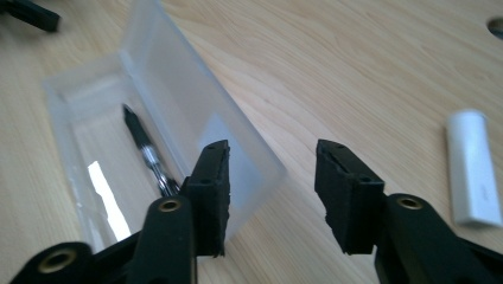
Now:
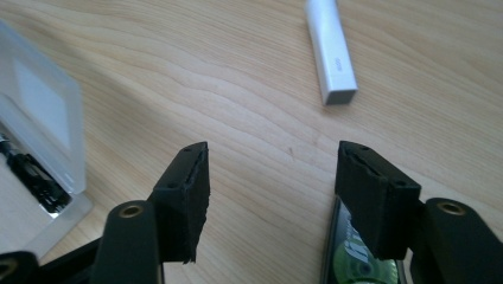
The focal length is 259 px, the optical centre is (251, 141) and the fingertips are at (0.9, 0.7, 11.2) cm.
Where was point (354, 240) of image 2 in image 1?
out of view
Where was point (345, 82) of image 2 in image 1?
[490, 214]
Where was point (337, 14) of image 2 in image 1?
[486, 139]
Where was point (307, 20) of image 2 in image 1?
[449, 131]
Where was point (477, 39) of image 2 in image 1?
out of view
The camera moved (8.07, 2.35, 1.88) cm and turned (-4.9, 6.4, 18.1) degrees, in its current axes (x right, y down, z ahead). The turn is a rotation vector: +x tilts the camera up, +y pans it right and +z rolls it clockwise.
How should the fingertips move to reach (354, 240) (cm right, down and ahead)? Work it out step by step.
Same point in image 1: out of view, so can't triangulate
Depth ≈ 13.5 cm
Right of the camera = (x − centre x) × depth / focal length = (354 − 251) × 13.5 / 259 = 5.4 cm
Down from the camera = (y − centre y) × depth / focal length = (240 − 141) × 13.5 / 259 = 5.2 cm
From the fingertips = (right, down, depth) − fingertips = (5.4, 5.2, 13.5) − (0.9, 0.7, 11.2) = (4.5, 4.5, 2.3) cm
Between the fingers? no
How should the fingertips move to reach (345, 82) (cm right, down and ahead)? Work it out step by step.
Same point in image 1: (490, 214)
Lens distortion: small
With the camera's turn undone = (490, 214) rotated by (4.9, -6.4, -18.1) degrees = (446, 120)
Parallax in x = 446 − 345 = 101 px
Pixels from centre = 446 − 251 = 195 px
Depth = (focal length × move right − pixels from centre × move ahead) / parallax = (259 × 8.07 − 195 × 1.88) / 101 = (2090.13 − 366.6) / 101 = 1723.53 / 101 = 17.1 cm
Right of the camera = (x − centre x) × depth / focal length = (345 − 251) × 17.1 / 259 = 6.2 cm
Down from the camera = (y − centre y) × depth / focal length = (82 − 141) × 17.1 / 259 = -3.9 cm
From the fingertips = (right, down, depth) − fingertips = (6.2, -3.9, 17.1) − (0.9, 0.7, 11.2) = (5.3, -4.6, 5.9) cm
Between the fingers? no
